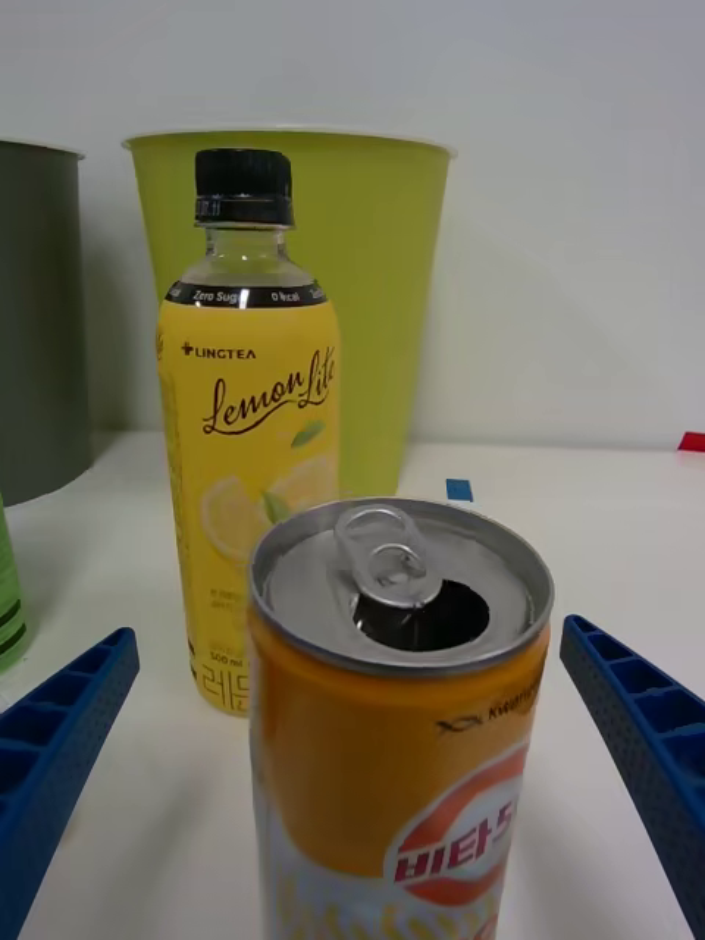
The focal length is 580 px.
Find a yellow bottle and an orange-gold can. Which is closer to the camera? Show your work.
Yellow bottle: at (250, 363), depth ≈ 17.4 cm
Orange-gold can: at (395, 693), depth ≈ 7.8 cm
Depths: 7.8 < 17.4
Closer: orange-gold can
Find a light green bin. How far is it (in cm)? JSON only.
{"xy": [370, 223], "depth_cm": 31.1}
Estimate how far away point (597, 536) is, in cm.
38.3
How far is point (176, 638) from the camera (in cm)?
27.9
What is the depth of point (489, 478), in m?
0.47
